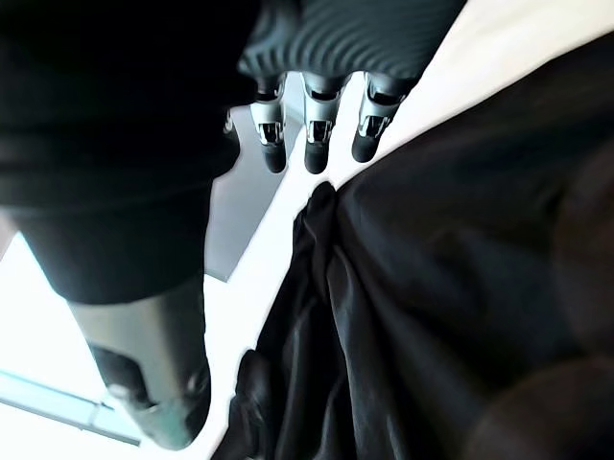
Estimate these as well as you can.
The depth of pixel (x=512, y=95) is 21.5 centimetres.
In camera coordinates, pixel (x=419, y=150) has a depth of 25.1 centimetres.
The depth of pixel (x=470, y=61) exceeds that of pixel (x=582, y=190) by 13.0 centimetres.
From where the picture was taken, pixel (x=579, y=255) is about 12.4 centimetres away.
